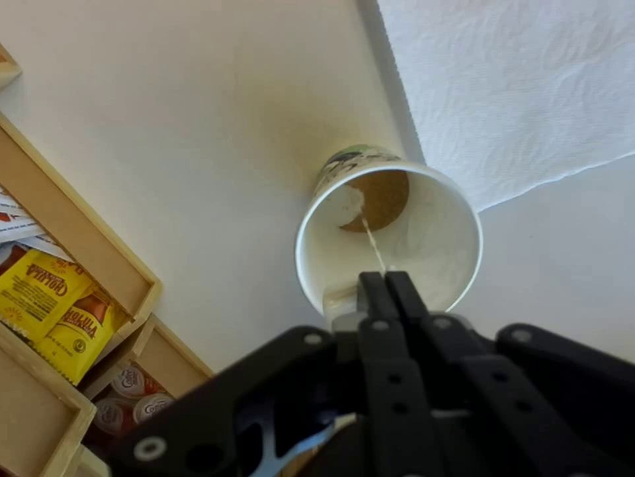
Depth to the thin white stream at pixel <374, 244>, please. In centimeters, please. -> 33 centimeters.
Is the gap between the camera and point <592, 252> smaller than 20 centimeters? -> No.
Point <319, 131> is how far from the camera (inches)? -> 13 inches.
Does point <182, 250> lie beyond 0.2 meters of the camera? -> Yes.
